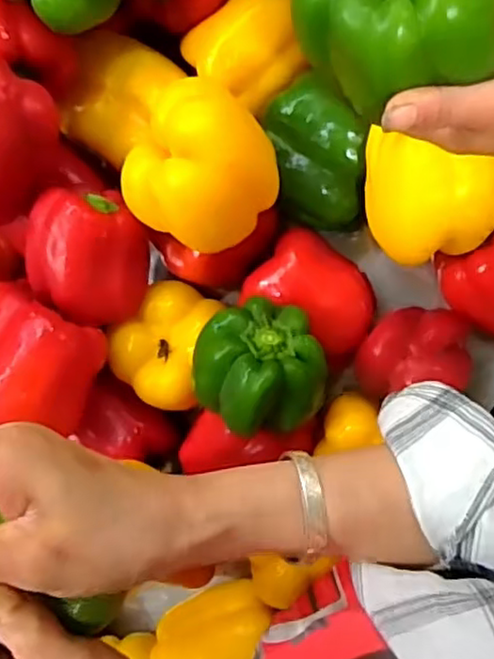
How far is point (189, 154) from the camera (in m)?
0.385
